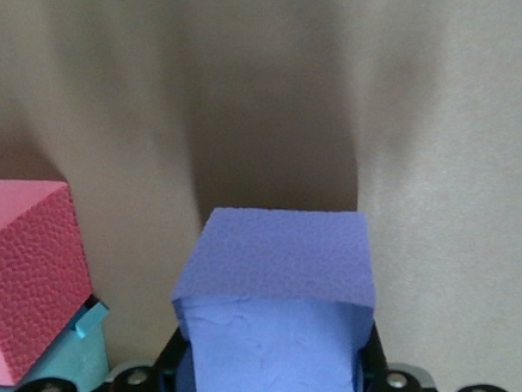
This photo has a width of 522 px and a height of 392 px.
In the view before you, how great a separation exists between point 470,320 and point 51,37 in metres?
0.213

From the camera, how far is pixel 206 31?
0.173m

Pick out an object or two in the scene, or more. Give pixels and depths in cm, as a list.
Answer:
- purple block [278,336]: 13.5 cm

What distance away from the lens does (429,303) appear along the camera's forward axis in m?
0.203

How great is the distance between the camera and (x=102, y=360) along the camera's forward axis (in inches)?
10.09

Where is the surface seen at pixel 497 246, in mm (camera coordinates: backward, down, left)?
(-185, 21, -99)

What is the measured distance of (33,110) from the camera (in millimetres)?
203

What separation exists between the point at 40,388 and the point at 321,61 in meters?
0.132

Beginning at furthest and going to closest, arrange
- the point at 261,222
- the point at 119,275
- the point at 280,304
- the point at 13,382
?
the point at 119,275 → the point at 13,382 → the point at 261,222 → the point at 280,304

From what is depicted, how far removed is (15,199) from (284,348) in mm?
133

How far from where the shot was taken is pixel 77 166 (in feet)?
0.691

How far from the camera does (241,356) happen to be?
0.457 feet

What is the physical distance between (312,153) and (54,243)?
0.386ft

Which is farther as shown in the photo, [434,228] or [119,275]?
[119,275]

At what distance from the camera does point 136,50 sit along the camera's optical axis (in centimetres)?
18.2

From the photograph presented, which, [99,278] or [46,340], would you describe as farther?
[99,278]

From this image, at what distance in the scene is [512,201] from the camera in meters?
0.176

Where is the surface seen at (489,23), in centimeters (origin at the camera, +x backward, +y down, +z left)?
(-15.1, -6.0, -7.9)
